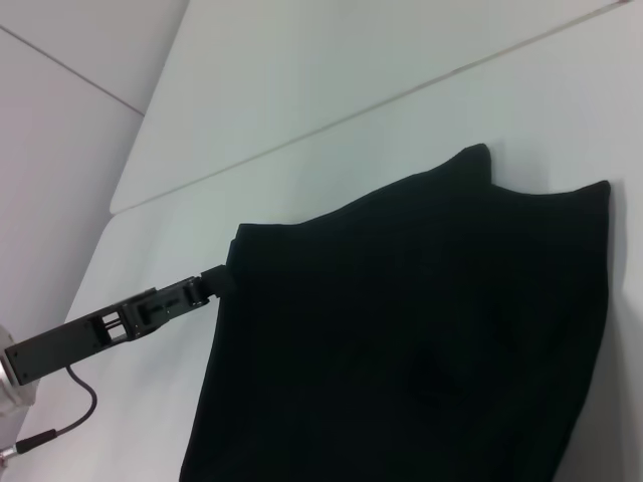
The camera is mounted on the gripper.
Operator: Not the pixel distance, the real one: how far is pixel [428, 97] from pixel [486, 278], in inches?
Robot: About 6.4 inches.
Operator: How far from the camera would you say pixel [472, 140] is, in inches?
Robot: About 14.8 inches.
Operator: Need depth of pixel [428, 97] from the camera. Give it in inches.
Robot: About 16.8 inches.
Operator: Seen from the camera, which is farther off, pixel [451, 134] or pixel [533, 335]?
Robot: Pixel [451, 134].
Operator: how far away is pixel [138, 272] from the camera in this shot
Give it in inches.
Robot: About 26.9 inches.
